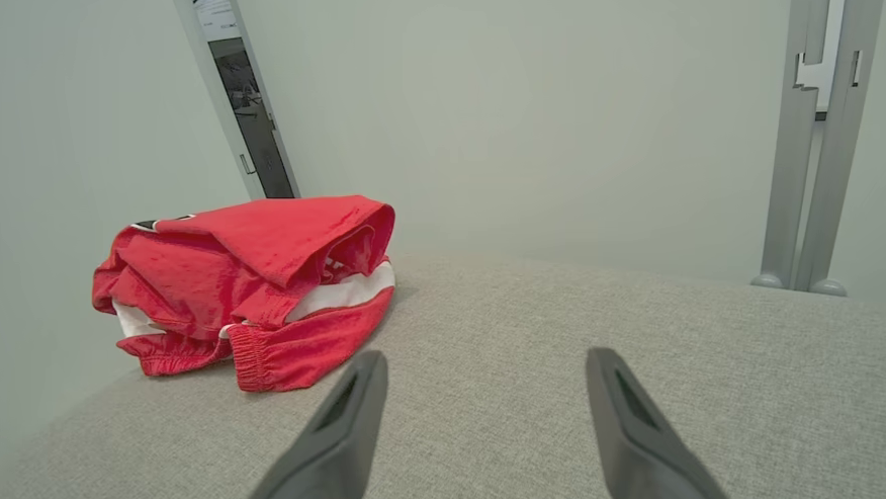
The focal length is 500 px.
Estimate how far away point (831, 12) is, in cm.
49.0
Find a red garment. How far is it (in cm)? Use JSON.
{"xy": [254, 279], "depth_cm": 38.3}
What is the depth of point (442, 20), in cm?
74.1
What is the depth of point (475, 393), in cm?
31.3
